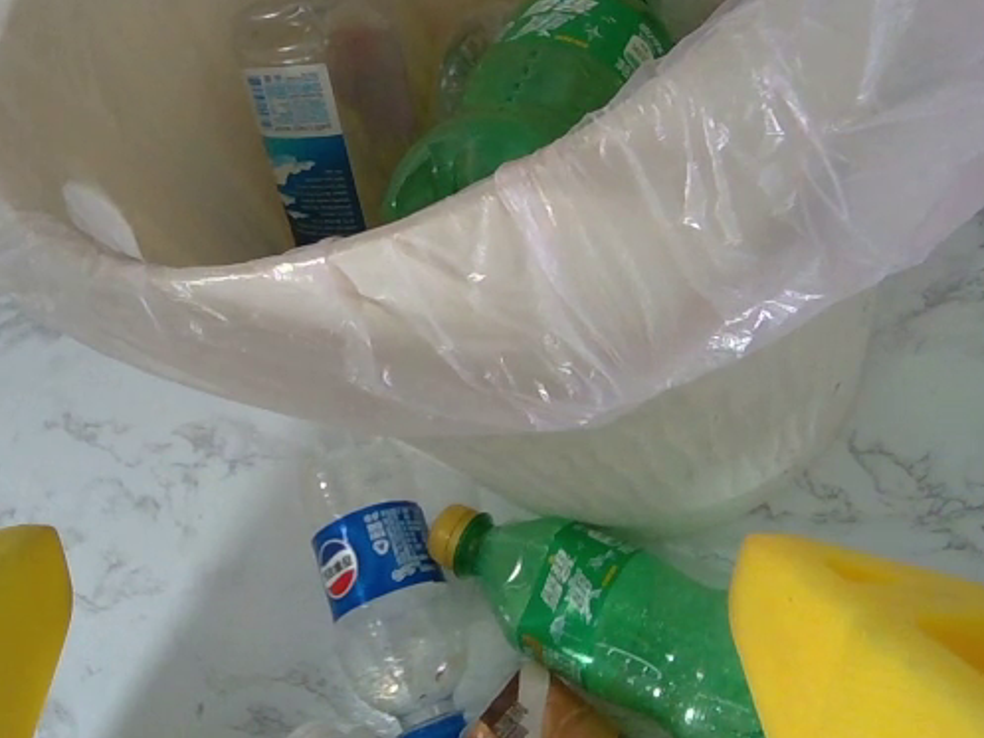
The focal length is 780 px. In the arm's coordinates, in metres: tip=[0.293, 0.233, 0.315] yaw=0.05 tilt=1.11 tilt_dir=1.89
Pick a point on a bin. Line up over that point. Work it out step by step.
Bin: pixel (555, 365)
Spot straight below the gripper: below the image
Error right in the image ≈ 0.010 m
Error up in the image ≈ 0.045 m
Image right, in the arm's axes = (cos(yaw), sin(yaw)) = (cos(0.05), sin(0.05)) = (0.999, 0.050)
Image up, in the arm's axes = (-sin(yaw), cos(yaw)) = (-0.050, 0.999)
Move = error right × image right + error up × image up = 0.010 × (0.999, 0.050) + 0.045 × (-0.050, 0.999) = (0.008, 0.045) m
Target = tip + move = (0.293, 0.233) + (0.008, 0.045) = (0.301, 0.278) m
Length of the move = √(0.008² + 0.045²) = 0.046 m
Already lined up (within 0.02 m)? 0.046 ≥ 0.02, so no
